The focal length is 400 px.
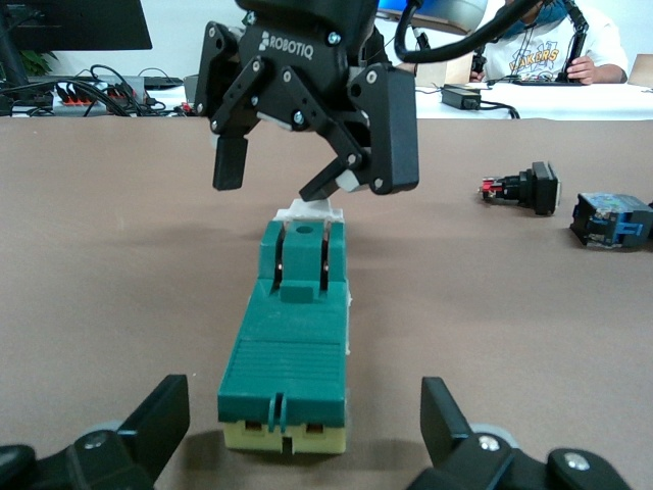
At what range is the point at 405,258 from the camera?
0.27 meters

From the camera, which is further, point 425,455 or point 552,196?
point 552,196

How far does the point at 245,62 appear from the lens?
0.22 meters

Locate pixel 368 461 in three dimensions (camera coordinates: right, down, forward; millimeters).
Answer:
(14, 75, 139)

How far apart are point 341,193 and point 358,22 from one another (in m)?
0.19

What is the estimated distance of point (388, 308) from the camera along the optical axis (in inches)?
8.60

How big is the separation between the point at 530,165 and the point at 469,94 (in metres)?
0.48

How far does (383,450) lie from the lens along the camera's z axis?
143 mm

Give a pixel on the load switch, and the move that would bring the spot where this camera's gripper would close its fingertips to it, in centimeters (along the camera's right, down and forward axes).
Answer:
(290,346), offset (-0.4, -2.6, -1.5)

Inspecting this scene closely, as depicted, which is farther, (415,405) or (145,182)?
(145,182)

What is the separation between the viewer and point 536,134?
603 mm

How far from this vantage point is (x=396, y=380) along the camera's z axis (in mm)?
173

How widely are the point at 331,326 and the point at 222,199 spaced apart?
0.764 feet

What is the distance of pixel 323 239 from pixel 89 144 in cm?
47.9

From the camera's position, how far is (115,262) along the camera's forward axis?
25.9 centimetres

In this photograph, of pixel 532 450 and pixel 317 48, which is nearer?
pixel 532 450

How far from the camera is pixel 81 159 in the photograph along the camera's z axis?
1.521ft

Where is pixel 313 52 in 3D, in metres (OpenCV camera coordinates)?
(-0.008, -0.099, 0.197)
